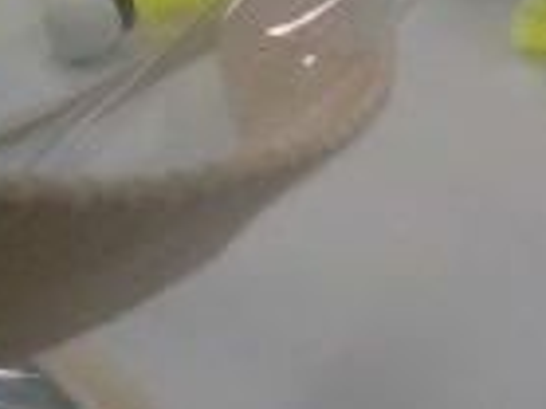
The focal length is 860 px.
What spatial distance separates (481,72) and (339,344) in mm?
152

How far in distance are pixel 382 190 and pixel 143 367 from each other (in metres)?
0.10

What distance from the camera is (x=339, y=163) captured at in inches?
10.26

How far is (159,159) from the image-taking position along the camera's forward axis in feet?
0.81

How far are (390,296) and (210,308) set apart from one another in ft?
0.16

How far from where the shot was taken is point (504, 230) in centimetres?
25.0

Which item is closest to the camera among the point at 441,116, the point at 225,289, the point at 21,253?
the point at 21,253

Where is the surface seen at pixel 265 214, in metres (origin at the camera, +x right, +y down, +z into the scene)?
(-0.002, 0.003, 0.235)

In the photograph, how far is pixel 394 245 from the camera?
235 millimetres

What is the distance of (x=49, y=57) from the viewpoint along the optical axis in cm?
27.6

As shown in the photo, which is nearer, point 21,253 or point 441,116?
point 21,253

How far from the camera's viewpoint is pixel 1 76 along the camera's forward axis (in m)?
0.26

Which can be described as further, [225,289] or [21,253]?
[225,289]

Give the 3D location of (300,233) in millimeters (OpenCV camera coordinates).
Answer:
(7, 8, 232)

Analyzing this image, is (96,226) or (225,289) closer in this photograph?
(96,226)

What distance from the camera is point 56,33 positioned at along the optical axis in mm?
265

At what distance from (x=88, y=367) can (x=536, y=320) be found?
117 millimetres

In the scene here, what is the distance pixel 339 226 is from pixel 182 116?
0.06 metres

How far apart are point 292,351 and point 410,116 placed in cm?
11.6

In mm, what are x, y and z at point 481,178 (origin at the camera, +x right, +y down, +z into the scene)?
(65, -7, 268)

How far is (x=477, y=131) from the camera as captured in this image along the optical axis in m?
0.29

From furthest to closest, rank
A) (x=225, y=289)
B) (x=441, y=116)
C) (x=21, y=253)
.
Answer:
(x=441, y=116)
(x=225, y=289)
(x=21, y=253)

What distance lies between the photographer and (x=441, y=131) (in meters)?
0.28
